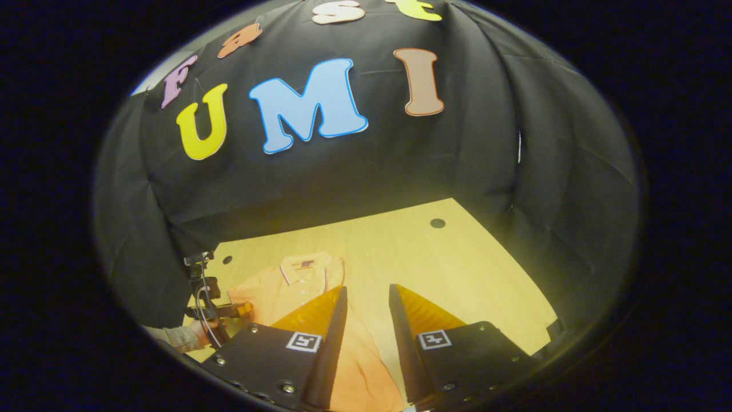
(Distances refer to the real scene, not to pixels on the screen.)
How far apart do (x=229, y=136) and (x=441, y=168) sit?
0.935 metres

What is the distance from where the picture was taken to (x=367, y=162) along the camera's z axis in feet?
2.244

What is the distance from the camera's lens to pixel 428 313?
9.8 cm

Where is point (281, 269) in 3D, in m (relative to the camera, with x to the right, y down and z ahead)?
(-0.276, 0.213, 0.517)

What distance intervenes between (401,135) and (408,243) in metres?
0.451

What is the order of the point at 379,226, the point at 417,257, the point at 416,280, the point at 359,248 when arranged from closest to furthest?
1. the point at 416,280
2. the point at 417,257
3. the point at 359,248
4. the point at 379,226

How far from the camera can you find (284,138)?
614mm

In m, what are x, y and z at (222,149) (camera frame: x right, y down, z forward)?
(-0.638, -0.306, 0.575)

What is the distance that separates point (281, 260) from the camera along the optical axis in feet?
1.931

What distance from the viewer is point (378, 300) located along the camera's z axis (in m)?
0.390

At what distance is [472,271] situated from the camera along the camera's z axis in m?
0.402

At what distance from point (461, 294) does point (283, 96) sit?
93.9 cm

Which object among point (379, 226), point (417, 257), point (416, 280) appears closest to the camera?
point (416, 280)

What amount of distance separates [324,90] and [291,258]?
71.4cm

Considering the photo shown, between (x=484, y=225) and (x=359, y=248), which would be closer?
(x=359, y=248)

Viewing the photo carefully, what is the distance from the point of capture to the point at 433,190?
0.755 metres

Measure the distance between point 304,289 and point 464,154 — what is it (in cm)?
78.6

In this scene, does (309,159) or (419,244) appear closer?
(419,244)

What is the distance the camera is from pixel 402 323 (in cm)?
9.2

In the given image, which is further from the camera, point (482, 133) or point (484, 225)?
point (484, 225)

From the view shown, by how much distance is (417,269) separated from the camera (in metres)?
0.458

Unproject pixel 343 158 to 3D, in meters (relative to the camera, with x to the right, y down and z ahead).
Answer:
(-0.090, -0.229, 0.671)

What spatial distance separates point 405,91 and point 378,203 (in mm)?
541
